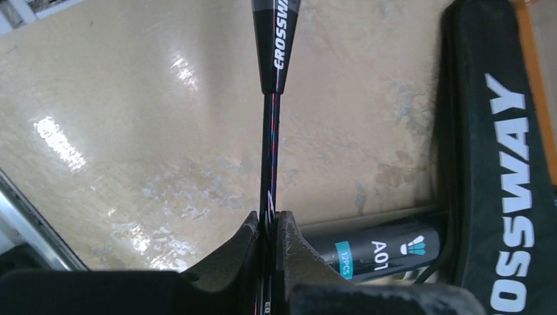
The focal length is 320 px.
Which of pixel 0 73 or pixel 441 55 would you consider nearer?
pixel 0 73

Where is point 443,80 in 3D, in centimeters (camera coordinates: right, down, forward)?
(19.5, -9.1, 36.5)

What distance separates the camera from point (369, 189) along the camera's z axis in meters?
0.358

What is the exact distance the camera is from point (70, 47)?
0.839ft

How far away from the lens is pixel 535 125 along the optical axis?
0.345m

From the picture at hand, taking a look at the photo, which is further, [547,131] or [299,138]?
[547,131]

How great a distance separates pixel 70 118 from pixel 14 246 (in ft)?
0.366

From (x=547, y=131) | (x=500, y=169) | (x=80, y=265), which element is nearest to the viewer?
(x=80, y=265)

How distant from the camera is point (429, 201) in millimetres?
388

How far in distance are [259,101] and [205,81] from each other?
53mm

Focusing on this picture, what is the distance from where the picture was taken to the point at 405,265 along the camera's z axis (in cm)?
30.7

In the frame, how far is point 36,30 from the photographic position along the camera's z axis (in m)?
0.248

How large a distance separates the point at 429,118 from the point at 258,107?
0.686ft

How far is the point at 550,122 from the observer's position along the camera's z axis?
43.1 cm

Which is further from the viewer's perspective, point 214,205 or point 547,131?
point 547,131

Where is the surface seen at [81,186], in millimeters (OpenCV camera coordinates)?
(-167, 25, 272)

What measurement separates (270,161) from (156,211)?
205mm

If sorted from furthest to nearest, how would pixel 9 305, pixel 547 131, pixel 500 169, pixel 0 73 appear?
pixel 547 131
pixel 500 169
pixel 0 73
pixel 9 305

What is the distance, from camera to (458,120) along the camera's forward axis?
0.330m

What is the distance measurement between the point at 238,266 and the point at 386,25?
330mm

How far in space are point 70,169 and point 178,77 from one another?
0.119 m

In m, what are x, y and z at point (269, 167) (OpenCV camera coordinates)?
(-0.004, 0.004, 0.126)

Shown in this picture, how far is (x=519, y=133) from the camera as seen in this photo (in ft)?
1.109
